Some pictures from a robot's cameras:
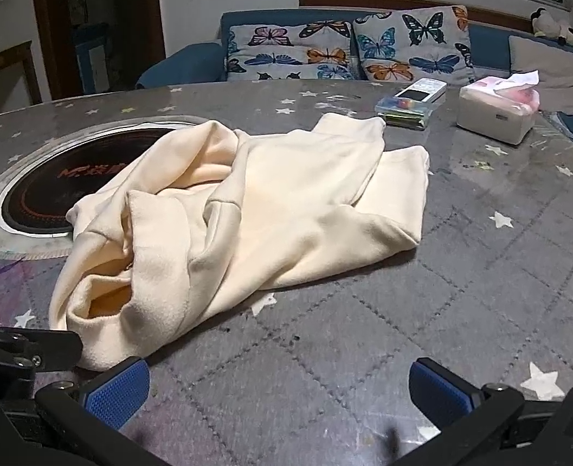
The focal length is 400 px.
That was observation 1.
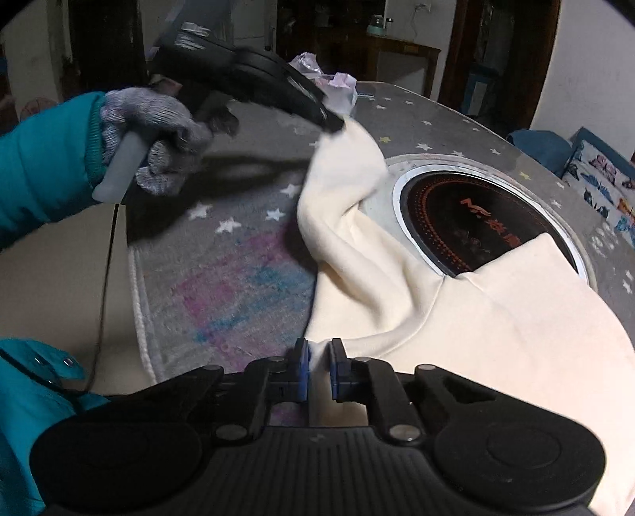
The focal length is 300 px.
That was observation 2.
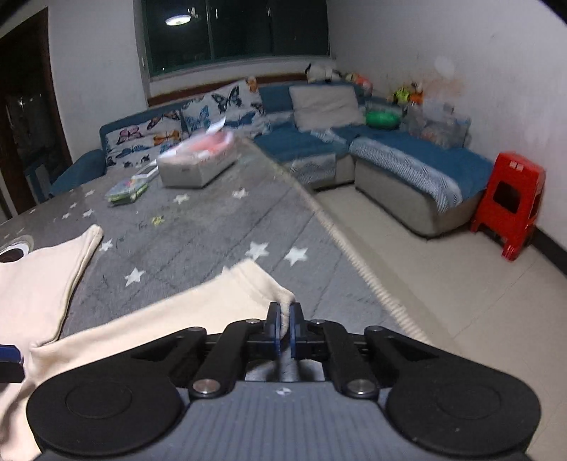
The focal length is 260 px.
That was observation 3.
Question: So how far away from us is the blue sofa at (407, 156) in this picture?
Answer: roughly 128.3 centimeters

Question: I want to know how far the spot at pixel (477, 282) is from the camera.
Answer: roughly 97.7 centimeters

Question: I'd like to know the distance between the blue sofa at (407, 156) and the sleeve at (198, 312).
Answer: roughly 144.1 centimeters

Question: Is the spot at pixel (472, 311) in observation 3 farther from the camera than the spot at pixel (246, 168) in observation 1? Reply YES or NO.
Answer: YES

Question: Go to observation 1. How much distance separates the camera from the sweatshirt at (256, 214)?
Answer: roughly 25.0 centimeters

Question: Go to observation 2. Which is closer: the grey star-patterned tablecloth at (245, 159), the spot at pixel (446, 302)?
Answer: the spot at pixel (446, 302)

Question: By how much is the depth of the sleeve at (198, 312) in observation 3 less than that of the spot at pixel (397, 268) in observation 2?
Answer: 4.4 centimeters

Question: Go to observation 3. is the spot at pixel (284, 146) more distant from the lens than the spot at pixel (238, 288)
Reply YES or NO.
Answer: YES

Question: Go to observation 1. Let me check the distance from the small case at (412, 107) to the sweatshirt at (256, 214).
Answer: roughly 32.8 centimeters

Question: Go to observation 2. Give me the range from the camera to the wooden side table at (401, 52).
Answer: roughly 165.3 centimeters

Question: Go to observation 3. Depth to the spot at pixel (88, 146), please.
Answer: roughly 164.0 centimeters

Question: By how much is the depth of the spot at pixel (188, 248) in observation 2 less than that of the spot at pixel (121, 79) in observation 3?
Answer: 125.4 centimeters

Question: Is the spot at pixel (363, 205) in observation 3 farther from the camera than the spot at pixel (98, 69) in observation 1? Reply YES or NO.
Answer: NO

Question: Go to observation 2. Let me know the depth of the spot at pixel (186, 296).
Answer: roughly 19.5 centimeters

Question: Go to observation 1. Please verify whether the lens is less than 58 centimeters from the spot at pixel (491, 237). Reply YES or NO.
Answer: YES

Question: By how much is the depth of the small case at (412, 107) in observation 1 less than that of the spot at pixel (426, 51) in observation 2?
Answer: 125.2 centimeters

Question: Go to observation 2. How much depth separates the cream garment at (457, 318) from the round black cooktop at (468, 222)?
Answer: roughly 9.1 centimeters

